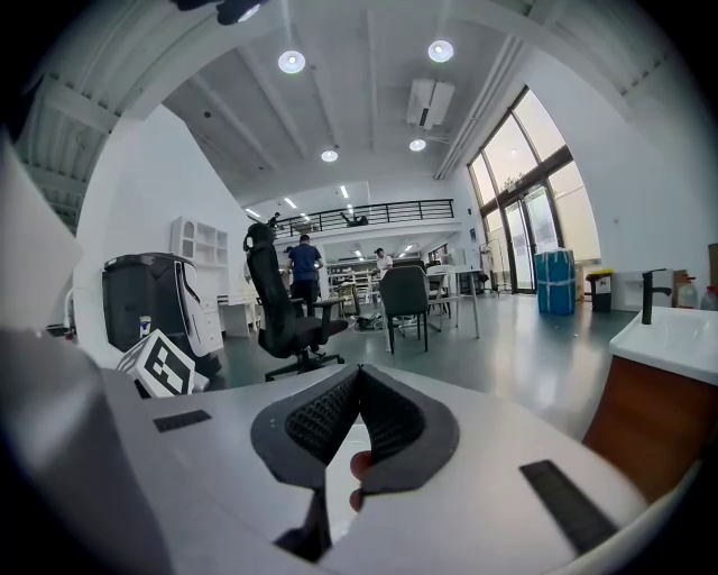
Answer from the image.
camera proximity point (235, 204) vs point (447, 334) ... point (447, 334)
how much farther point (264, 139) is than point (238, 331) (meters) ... 1.74
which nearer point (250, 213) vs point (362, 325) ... point (362, 325)
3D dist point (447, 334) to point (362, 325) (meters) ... 1.29
